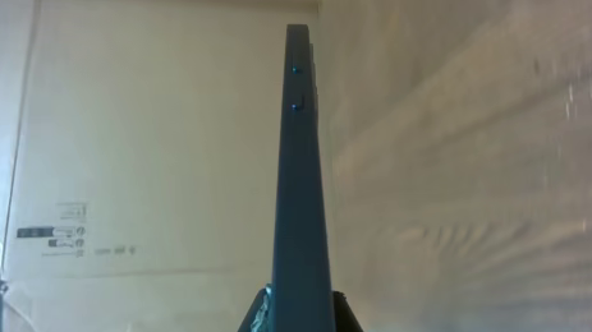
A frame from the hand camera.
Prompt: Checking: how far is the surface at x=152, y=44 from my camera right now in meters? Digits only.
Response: 0.947

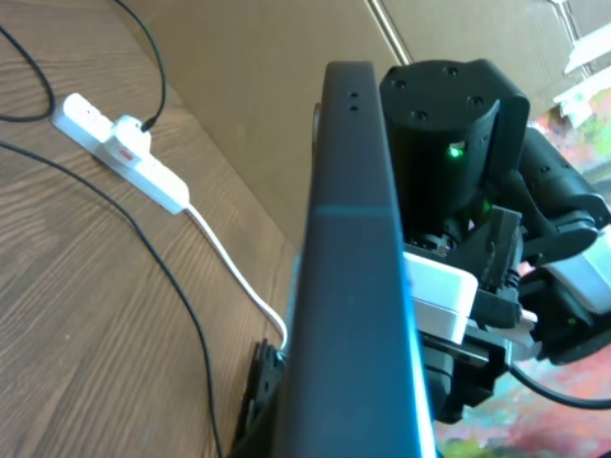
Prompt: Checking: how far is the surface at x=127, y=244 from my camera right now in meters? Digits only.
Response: 0.511

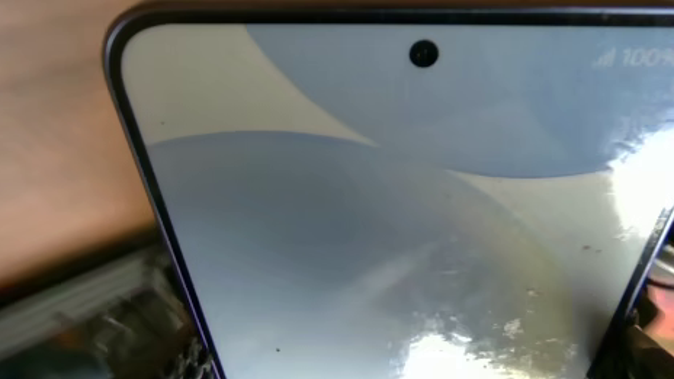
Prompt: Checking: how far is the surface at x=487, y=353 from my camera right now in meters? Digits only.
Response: 0.090

